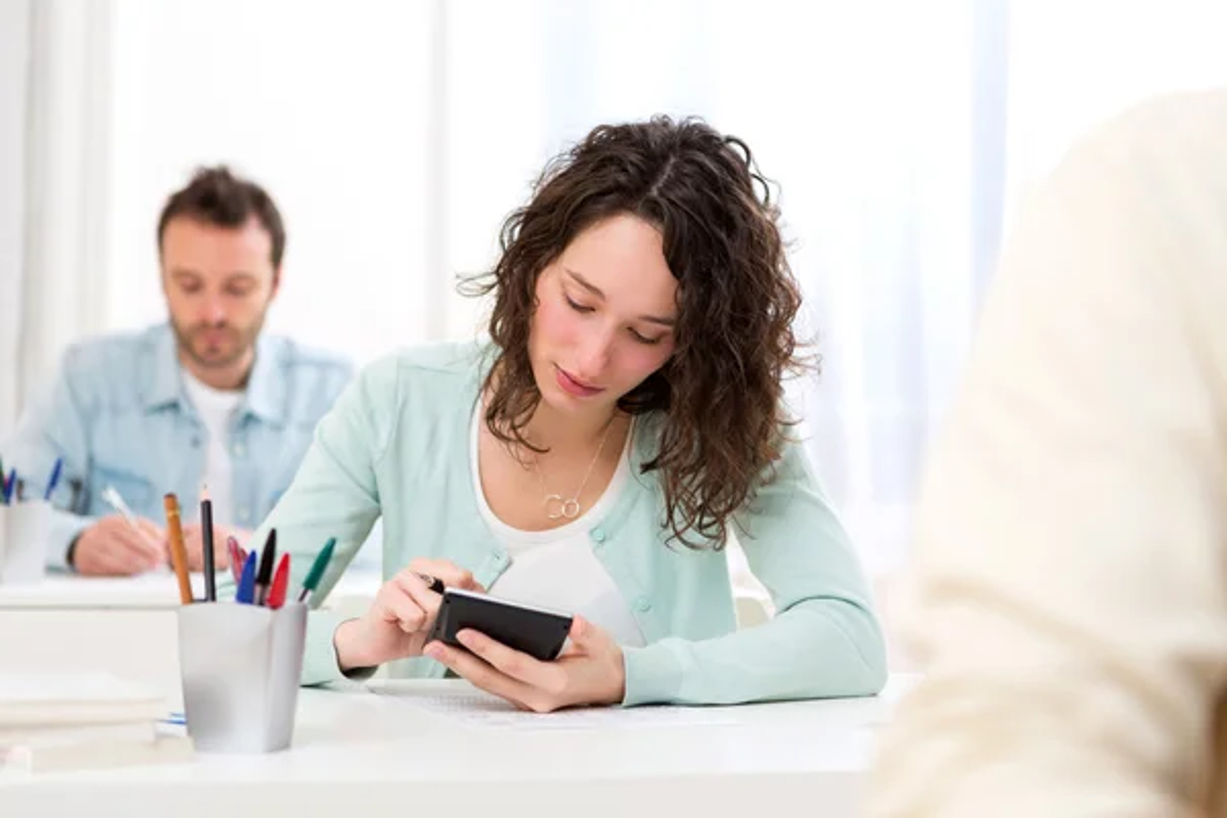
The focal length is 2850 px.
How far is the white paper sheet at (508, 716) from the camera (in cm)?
214.7
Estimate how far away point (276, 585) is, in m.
1.954
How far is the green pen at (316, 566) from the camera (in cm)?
205.3
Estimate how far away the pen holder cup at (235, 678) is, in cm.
192.7
